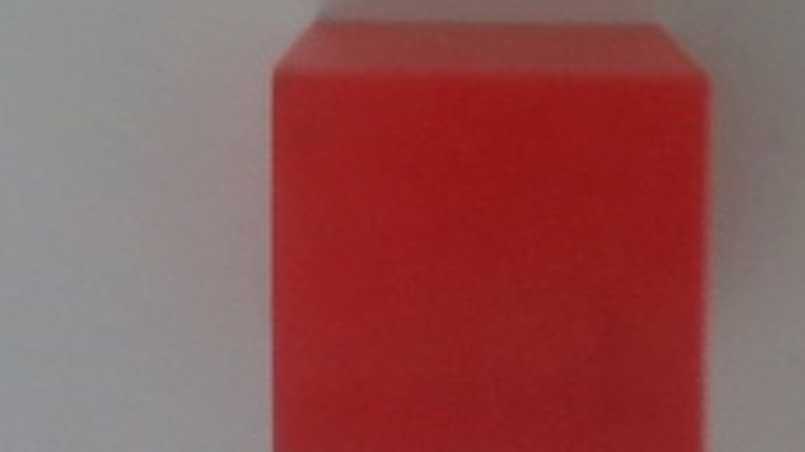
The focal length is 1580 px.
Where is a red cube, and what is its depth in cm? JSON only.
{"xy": [491, 261], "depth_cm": 17.1}
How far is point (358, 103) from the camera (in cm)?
17.1
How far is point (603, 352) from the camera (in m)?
0.171
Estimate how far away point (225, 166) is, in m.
0.226
